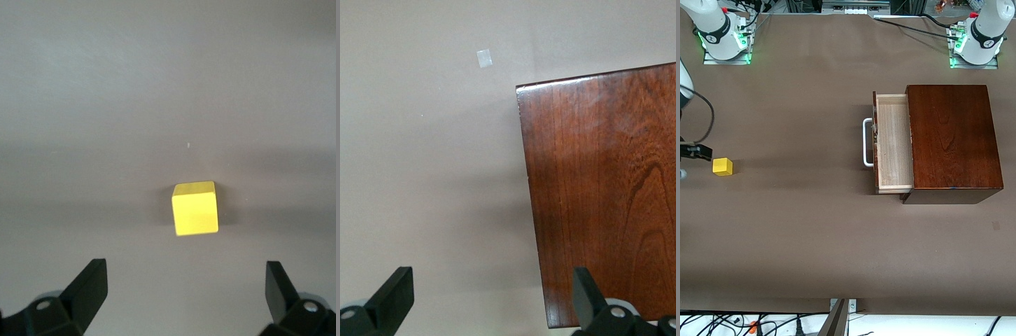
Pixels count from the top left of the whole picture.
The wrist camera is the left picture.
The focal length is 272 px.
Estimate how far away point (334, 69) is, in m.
0.314
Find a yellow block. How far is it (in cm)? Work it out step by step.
Position in the image: (196, 207)
Opposite edges: (192, 182), (197, 234)
Size in pixels = √((197 - 192)² + (234 - 182)²) = 52 px
Real size ≈ 6.5 cm
Depth = focal length · real size / size in pixels = 272 · 6.5 / 52 = 34.0 cm
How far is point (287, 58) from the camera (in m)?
0.312
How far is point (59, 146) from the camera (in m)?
0.344
